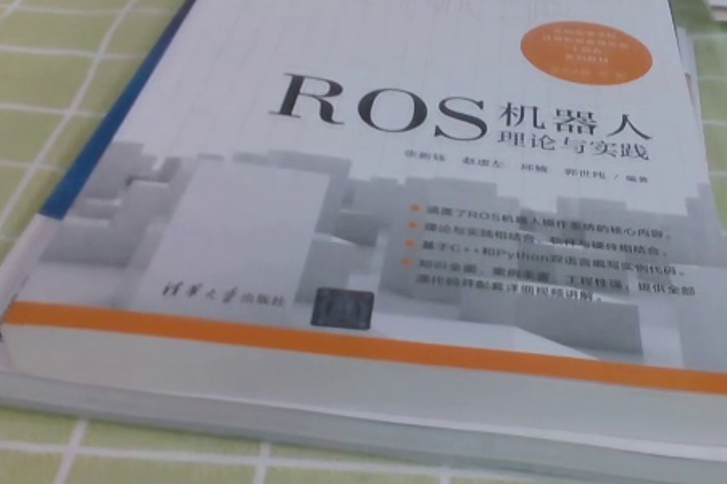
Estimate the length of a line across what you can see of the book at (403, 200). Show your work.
Actual size ≈ 20.4 cm
Edge pixels: (79, 155), (724, 245)
Apparent size = √((724 − 79)² + (245 − 155)²) = 651 px
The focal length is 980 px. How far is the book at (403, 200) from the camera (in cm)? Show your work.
Distance from the camera = focal length × actual size ÷ apparent size = 980 × 20.4 ÷ 651 = 30.7 cm
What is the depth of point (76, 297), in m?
0.260
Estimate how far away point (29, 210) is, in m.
0.335
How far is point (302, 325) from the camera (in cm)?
25.6
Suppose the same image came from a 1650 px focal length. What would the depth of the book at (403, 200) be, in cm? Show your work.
Distance from the camera = focal length × actual size ÷ apparent size = 1650 × 20.4 ÷ 651 = 51.7 cm
